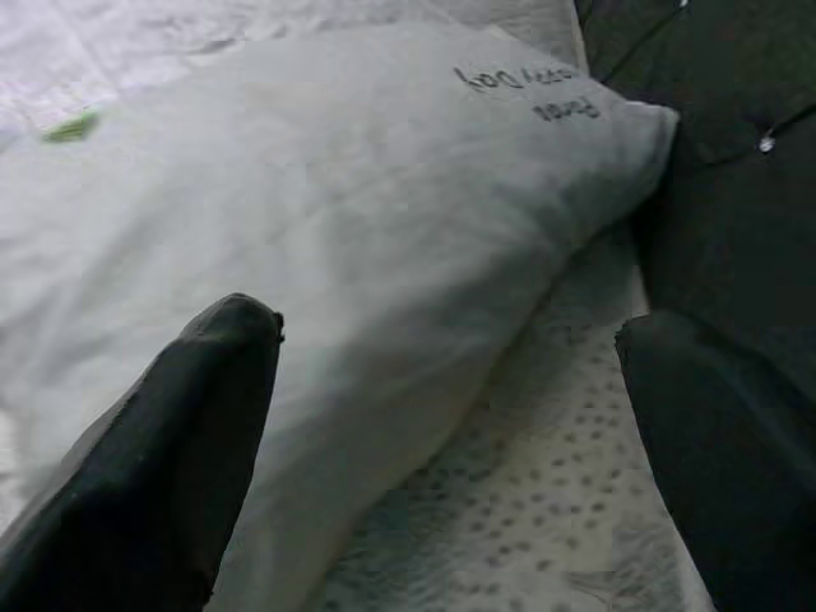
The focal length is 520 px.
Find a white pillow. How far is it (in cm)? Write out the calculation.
Location: (395, 184)
Endpoints: (117, 107), (471, 399)
Span in pixels = sqrt((471 - 117)**2 + (399 - 107)**2) = 459 px
True span ~ 27.7 cm
Depth = focal length * true span / span in pixels = 520 * 27.7 / 459 = 31.4 cm
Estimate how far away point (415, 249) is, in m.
0.28
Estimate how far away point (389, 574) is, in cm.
30.3
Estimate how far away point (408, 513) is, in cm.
32.8
